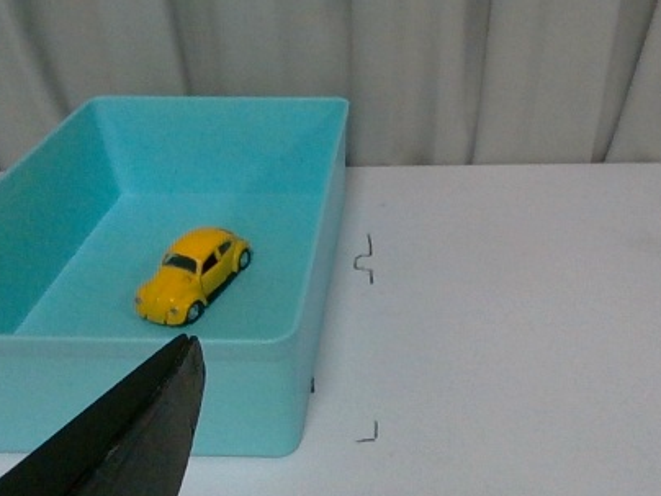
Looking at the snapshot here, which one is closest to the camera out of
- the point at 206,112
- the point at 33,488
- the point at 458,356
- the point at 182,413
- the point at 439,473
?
the point at 33,488

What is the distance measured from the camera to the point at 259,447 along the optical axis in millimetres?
393

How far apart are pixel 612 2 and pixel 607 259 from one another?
225mm

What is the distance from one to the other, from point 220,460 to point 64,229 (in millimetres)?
260

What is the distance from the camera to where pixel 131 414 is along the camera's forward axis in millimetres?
84

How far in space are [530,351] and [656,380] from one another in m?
0.09

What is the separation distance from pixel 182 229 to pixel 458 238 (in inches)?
9.64

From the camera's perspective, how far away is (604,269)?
20.90 inches

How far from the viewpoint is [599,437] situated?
1.285 ft

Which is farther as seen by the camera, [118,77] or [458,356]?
[118,77]

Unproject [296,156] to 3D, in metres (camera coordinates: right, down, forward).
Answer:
(-0.030, -0.084, 0.597)

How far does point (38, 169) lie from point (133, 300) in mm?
126

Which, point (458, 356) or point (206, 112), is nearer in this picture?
point (458, 356)

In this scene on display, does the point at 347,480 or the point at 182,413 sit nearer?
the point at 182,413

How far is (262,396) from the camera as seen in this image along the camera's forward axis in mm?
359

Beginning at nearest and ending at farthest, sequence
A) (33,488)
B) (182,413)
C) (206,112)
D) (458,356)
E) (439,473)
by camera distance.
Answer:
1. (33,488)
2. (182,413)
3. (439,473)
4. (458,356)
5. (206,112)

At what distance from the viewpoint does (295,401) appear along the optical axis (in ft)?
1.21

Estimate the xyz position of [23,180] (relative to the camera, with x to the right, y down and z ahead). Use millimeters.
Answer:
(-226, -51, 504)

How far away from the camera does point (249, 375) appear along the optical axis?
0.35 metres

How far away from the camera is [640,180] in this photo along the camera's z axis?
660 millimetres

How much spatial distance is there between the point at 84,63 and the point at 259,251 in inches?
9.27

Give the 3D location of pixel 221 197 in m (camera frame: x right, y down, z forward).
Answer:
(-0.102, -0.049, 0.632)

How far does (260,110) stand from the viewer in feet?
1.89
